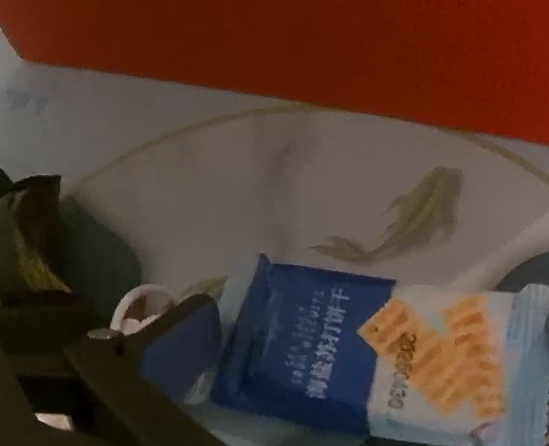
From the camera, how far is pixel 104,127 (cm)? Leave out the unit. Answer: 23.0
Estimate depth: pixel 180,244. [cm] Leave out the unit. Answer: 19.1
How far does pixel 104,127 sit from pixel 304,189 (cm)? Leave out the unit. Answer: 9.5
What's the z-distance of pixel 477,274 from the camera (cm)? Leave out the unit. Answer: 16.2
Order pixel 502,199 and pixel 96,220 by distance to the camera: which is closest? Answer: pixel 502,199
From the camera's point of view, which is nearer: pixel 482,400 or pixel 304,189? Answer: pixel 482,400
